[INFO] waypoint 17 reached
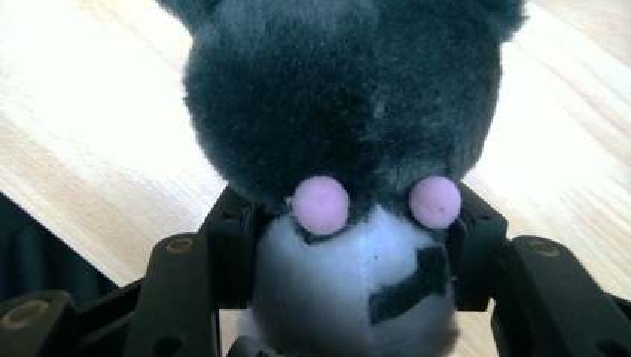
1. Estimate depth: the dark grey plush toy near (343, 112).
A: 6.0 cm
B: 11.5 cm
A
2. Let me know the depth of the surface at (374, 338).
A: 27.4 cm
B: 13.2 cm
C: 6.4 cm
C
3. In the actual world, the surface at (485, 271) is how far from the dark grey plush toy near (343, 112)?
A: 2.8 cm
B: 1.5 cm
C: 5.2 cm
C
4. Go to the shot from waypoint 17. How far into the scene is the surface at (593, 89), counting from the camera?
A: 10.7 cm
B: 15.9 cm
B
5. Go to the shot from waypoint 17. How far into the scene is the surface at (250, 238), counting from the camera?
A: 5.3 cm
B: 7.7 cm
B
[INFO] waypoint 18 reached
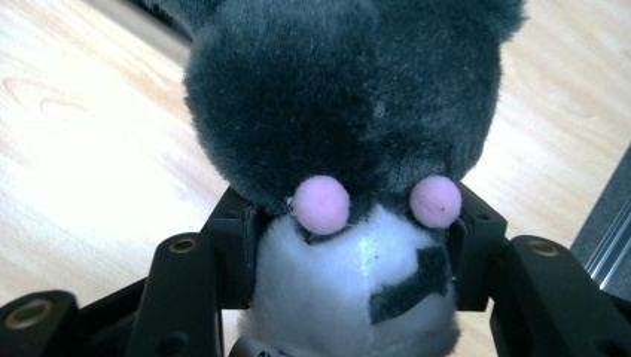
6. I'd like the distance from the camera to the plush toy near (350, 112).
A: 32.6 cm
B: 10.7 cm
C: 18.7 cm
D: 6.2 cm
D
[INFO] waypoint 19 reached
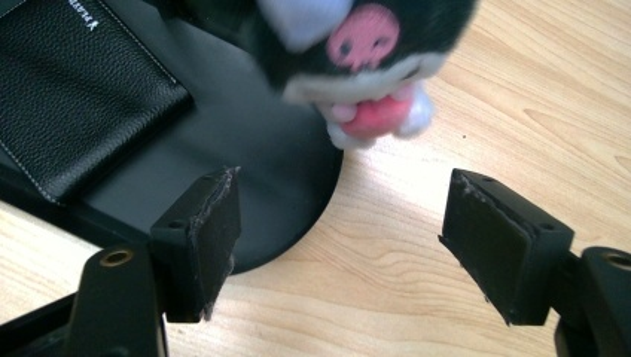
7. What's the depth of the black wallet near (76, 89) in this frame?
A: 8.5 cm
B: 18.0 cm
B
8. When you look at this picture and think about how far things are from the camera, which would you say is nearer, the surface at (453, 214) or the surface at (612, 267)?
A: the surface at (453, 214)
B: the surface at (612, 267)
B
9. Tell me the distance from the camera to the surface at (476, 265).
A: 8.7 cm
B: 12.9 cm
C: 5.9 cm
A
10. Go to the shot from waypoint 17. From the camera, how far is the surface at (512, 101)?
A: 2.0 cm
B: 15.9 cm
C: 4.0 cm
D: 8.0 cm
B
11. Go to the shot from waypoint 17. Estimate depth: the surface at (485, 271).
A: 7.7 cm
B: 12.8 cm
A
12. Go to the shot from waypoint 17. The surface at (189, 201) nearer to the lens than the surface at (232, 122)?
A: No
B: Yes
A
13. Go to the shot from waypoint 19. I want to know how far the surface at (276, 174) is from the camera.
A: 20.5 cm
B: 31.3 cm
A
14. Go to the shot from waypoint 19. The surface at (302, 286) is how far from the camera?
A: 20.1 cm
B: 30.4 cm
A
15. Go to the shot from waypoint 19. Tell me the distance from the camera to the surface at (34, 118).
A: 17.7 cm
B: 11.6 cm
A
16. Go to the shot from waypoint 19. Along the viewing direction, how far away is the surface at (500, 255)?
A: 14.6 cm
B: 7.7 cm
B
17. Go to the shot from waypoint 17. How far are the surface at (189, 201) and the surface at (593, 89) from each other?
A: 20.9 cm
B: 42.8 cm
A
